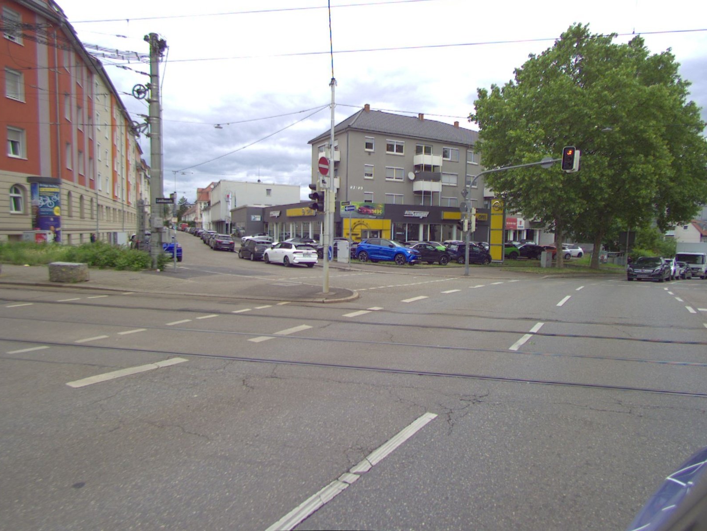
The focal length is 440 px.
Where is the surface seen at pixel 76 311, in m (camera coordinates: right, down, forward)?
(-5.77, 0.92, 8.82)

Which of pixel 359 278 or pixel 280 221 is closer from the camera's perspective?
pixel 359 278

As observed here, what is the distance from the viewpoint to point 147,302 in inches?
406

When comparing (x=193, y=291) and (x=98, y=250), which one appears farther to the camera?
(x=98, y=250)

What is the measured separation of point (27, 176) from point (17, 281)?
18.0 meters

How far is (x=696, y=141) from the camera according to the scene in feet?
113

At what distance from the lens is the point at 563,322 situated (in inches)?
364

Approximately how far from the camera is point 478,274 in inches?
967

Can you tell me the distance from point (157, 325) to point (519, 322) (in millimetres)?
7030

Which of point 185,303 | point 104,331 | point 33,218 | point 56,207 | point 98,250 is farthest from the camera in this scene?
point 56,207

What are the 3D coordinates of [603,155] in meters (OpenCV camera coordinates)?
(16.04, -6.83, 29.09)

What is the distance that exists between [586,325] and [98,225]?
135ft

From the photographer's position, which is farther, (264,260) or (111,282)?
(264,260)

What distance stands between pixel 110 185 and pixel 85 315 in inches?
1696

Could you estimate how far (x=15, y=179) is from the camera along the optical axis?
25272mm

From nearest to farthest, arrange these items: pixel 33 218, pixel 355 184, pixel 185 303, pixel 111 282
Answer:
pixel 185 303, pixel 111 282, pixel 33 218, pixel 355 184

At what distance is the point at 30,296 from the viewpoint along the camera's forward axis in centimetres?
1047

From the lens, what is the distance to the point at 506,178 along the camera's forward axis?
106ft

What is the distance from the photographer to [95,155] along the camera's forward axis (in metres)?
38.4

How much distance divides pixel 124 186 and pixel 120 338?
56.6 metres

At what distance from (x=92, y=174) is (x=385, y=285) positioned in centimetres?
3300

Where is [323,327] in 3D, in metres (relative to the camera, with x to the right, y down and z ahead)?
(-0.55, 1.08, 7.93)

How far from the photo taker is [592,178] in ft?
95.4
